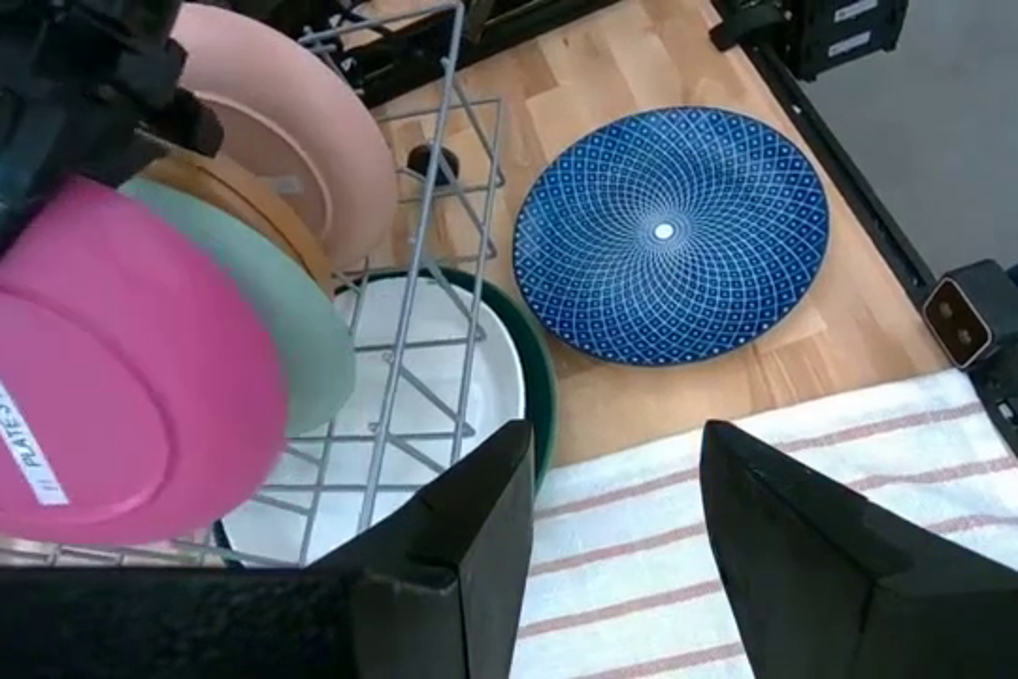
Can you tell me which is farther away, the blue patterned plate at (673, 225) or the pink plate at (112, 389)?
Answer:
the blue patterned plate
Would the blue patterned plate at (673, 225) make it through a 40 cm-wide passage? (yes/no)
Answer:
yes
